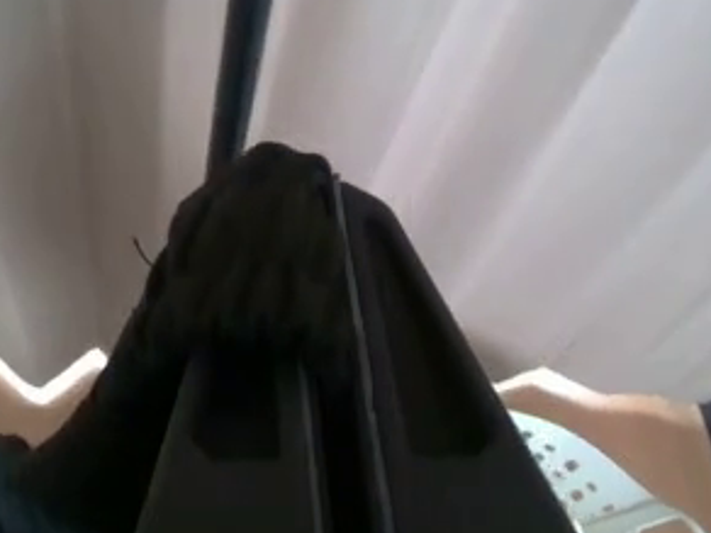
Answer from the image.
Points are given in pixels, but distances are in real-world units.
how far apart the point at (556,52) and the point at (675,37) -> 4.1 inches
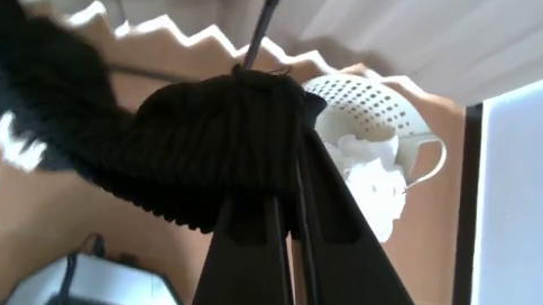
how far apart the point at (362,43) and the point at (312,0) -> 10.6 inches
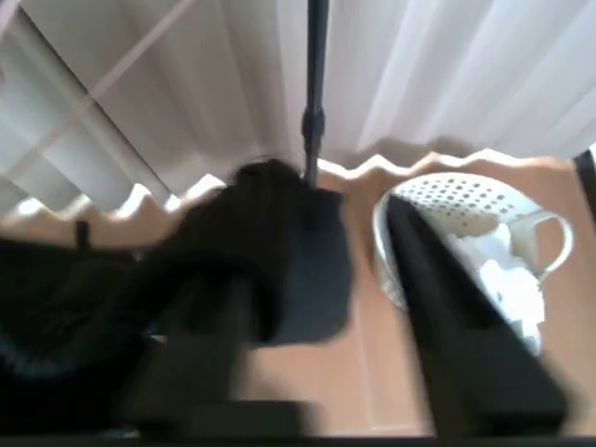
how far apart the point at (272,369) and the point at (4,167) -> 37.7 inches
